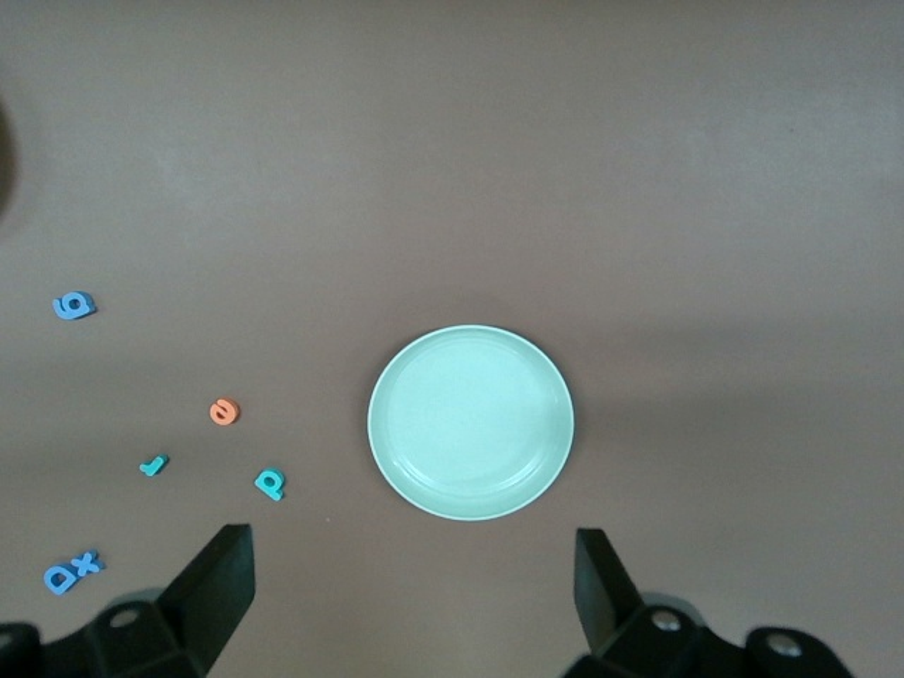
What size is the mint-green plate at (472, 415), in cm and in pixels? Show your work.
Actual span ≈ 19.7 cm
Edges: (369, 423), (572, 423)
Span in pixels = 572 - 369 = 203 px
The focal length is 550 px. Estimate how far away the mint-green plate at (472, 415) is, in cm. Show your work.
Depth = focal length * actual span / span in pixels = 550 * 19.7 / 203 = 53.4 cm
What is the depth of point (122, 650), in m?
0.097
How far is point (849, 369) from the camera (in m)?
0.539
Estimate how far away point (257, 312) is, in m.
0.533
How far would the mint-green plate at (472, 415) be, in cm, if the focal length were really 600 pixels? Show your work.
Depth = focal length * actual span / span in pixels = 600 * 19.7 / 203 = 58.2 cm
